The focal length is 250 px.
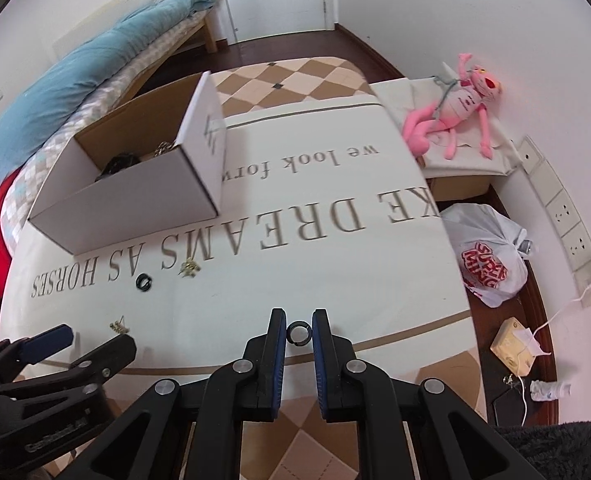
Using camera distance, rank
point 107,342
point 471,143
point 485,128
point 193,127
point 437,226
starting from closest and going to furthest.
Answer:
1. point 107,342
2. point 193,127
3. point 437,226
4. point 485,128
5. point 471,143

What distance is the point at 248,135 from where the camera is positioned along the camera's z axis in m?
0.233

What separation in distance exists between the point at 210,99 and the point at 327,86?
15.8cm

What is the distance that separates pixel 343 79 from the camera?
0.910 feet

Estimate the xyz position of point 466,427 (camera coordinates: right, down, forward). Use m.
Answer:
(0.045, 0.048, 0.041)

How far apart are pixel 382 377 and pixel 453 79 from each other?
33.48 inches

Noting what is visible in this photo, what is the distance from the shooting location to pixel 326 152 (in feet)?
0.684

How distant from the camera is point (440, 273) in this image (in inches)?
5.80

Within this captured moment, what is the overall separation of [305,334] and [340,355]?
0.047 m

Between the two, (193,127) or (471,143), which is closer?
(193,127)

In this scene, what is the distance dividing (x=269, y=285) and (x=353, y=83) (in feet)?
0.877

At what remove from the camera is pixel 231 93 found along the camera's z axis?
28.6cm

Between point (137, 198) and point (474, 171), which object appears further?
point (474, 171)

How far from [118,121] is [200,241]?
172mm

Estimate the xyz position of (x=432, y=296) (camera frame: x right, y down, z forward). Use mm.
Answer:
(86, 35, 141)

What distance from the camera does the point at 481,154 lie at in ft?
1.692

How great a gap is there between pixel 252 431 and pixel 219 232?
134 millimetres

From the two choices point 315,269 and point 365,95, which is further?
point 365,95

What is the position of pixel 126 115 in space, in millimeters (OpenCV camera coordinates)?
(-173, -129, 196)

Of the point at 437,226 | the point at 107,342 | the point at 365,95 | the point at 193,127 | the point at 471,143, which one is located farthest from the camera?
the point at 471,143

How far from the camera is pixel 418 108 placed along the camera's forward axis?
2.071 feet

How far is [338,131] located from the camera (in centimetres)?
22.3

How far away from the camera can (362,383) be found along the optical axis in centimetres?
6.4
